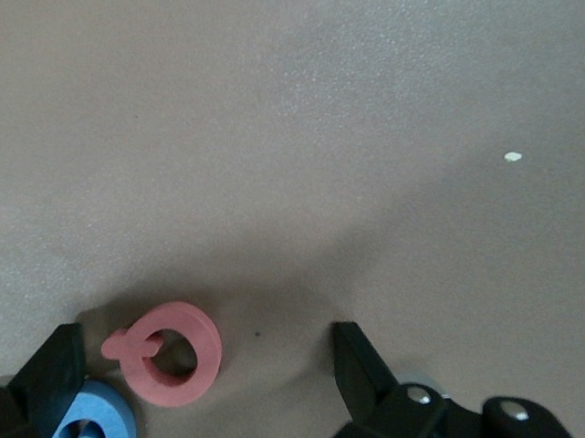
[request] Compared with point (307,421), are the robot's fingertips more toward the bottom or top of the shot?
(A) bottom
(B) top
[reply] (B)
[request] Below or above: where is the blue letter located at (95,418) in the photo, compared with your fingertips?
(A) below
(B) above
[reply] (A)
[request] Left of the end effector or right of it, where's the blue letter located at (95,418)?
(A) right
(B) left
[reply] (B)
